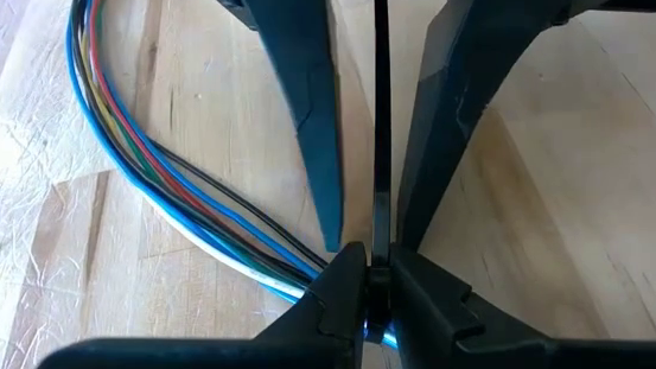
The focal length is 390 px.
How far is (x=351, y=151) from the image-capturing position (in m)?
0.139

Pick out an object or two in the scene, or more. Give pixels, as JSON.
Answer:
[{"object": "thin black zip tie", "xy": [380, 120]}, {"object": "cables", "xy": [180, 191]}]

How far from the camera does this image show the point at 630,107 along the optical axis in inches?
4.98

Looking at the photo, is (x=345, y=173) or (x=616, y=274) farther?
(x=345, y=173)

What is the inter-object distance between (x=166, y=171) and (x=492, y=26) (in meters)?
0.121

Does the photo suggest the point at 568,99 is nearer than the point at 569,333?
No

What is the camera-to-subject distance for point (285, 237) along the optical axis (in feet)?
0.417

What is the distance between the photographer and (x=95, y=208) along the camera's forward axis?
0.486ft

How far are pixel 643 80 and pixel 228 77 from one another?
158 mm

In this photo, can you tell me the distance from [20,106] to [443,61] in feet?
0.658

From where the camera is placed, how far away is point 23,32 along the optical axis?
0.219 metres

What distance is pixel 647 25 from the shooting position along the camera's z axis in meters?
0.142

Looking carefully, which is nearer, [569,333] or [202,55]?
[569,333]

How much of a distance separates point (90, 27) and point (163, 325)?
0.164 metres

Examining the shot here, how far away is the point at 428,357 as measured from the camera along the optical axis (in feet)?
0.217

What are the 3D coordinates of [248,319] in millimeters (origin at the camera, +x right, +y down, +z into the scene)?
(-24, 41, 116)

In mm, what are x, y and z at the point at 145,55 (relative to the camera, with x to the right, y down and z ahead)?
(-88, -63, 189)

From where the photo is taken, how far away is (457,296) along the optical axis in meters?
0.071
